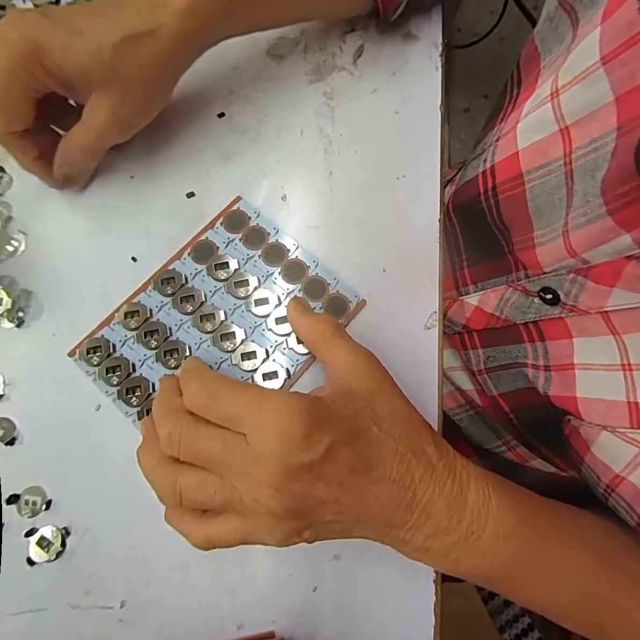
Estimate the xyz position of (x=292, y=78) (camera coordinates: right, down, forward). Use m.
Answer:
(-0.021, -0.190, 0.285)

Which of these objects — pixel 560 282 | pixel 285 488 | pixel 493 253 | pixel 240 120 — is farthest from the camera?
pixel 240 120

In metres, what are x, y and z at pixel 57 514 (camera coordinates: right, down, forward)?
(-0.147, 0.108, 0.202)

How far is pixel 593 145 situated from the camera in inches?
6.77

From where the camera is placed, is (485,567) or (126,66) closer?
(485,567)

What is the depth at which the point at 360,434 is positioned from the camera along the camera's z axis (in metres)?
0.164

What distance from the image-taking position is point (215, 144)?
0.266 m

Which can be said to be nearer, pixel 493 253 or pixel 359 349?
pixel 359 349

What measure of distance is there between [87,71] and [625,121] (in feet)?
0.880

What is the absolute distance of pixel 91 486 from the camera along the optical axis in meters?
0.206

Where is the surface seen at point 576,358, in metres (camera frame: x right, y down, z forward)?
(0.141, 0.021, 0.200)

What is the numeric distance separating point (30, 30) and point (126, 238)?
4.40 inches

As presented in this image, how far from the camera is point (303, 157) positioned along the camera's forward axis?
0.873ft

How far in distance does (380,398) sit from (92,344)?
17.7 centimetres

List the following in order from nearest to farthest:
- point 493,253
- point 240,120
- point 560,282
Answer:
point 560,282 → point 493,253 → point 240,120

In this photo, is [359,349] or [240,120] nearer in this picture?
[359,349]

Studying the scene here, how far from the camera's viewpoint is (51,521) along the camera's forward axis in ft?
0.658

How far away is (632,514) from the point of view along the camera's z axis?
184 mm

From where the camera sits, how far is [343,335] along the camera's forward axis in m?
0.200

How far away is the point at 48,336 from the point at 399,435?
223 mm

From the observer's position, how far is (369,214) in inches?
10.01

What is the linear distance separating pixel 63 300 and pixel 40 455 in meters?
0.095

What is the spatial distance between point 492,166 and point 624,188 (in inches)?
3.21
